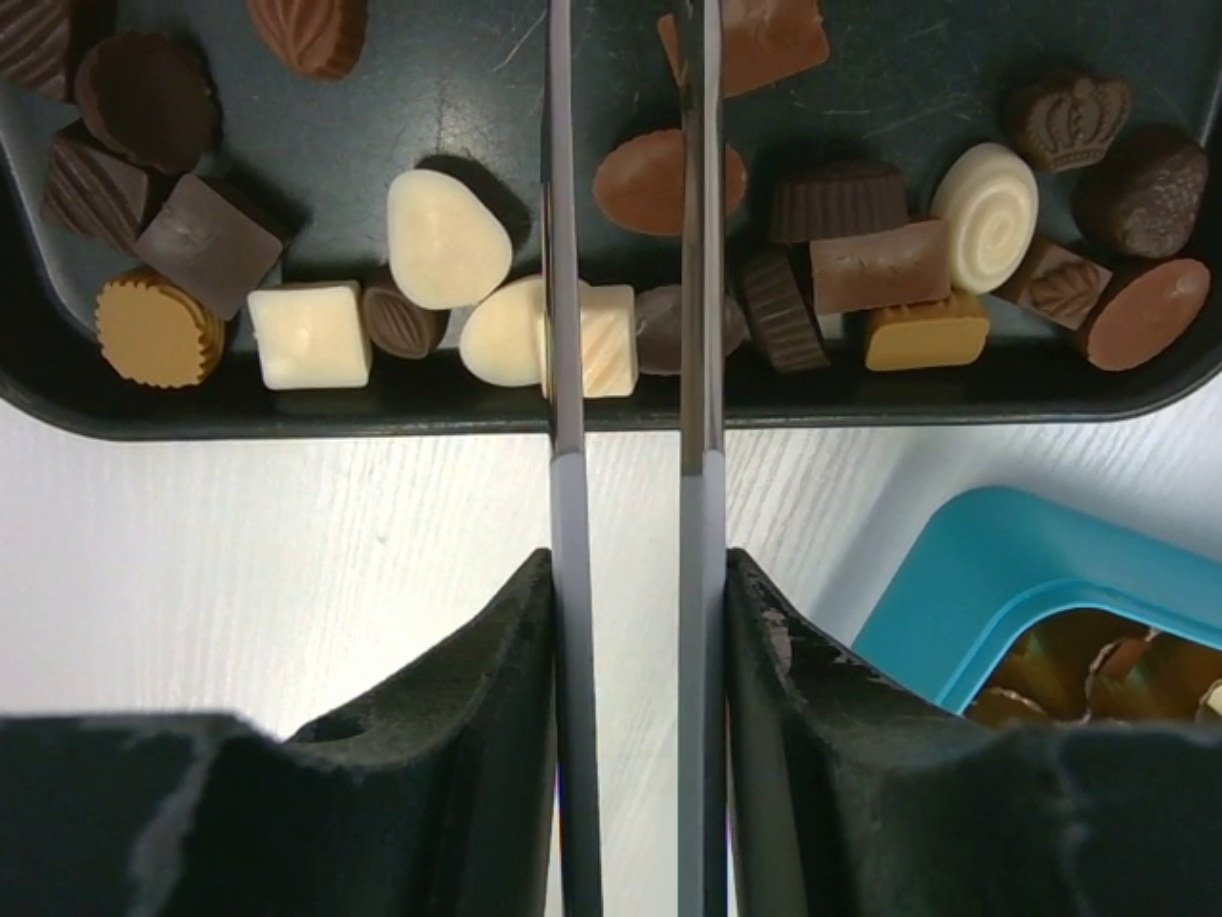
Operator: Determine the physical width of the chocolate at (1137, 199). Measure in centimetres. A rough figure will do.
Robot: 3 cm.
